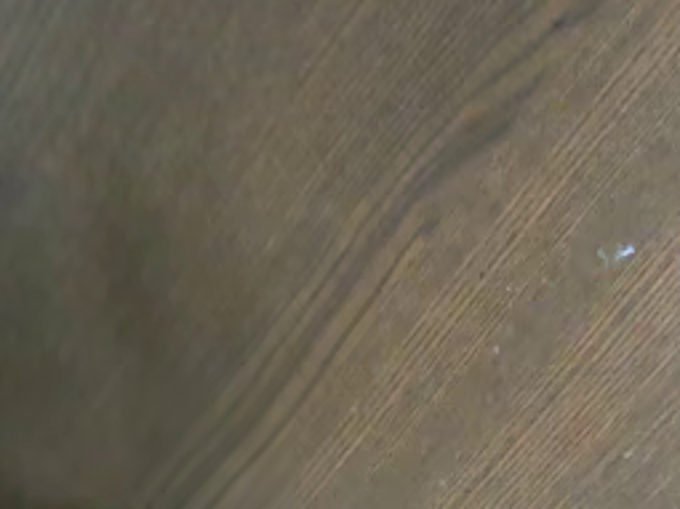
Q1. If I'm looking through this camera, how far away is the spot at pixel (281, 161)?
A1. 0.332 m.

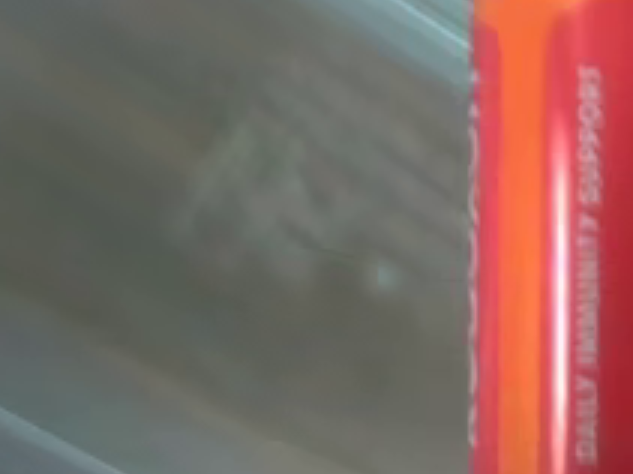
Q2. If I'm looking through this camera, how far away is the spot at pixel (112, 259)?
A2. 0.304 m.

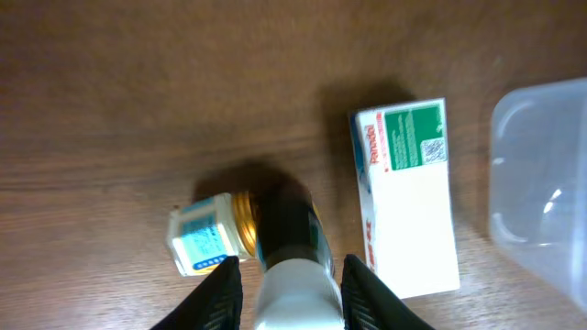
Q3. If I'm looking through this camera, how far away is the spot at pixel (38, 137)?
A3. 0.185 m.

